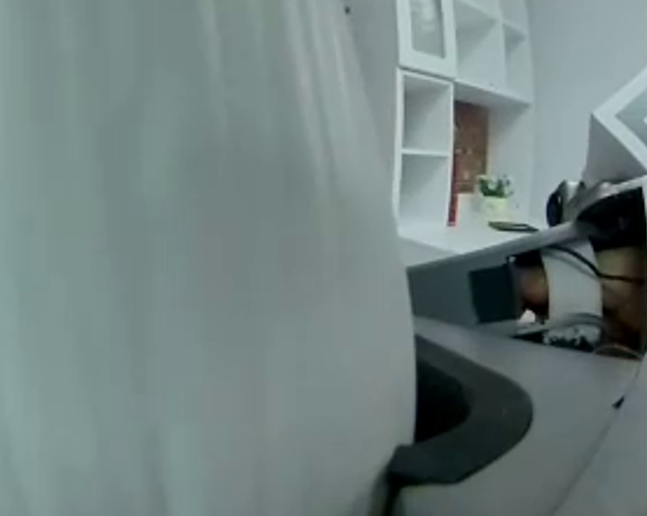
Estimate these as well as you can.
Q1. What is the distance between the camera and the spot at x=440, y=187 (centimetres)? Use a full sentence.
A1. The camera sees the spot at x=440, y=187 at a depth of 138.1 cm.

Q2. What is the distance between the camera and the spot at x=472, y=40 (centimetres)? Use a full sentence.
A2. The camera sees the spot at x=472, y=40 at a depth of 148.9 cm.

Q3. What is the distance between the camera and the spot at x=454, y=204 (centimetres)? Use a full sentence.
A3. The camera sees the spot at x=454, y=204 at a depth of 142.8 cm.

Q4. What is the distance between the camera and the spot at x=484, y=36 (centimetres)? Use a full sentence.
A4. The camera sees the spot at x=484, y=36 at a depth of 147.1 cm.

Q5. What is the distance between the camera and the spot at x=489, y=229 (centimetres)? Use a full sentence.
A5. The camera sees the spot at x=489, y=229 at a depth of 145.8 cm.

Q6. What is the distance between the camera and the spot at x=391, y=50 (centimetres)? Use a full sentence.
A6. The camera sees the spot at x=391, y=50 at a depth of 108.6 cm.

